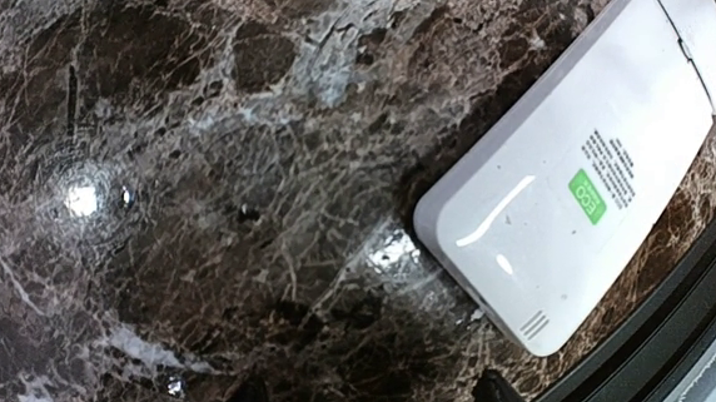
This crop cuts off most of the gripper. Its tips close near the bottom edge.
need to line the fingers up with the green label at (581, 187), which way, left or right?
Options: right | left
right
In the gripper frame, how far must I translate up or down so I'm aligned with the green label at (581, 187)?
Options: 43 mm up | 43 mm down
43 mm up
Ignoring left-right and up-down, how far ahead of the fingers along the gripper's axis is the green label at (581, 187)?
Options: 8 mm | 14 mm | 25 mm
25 mm
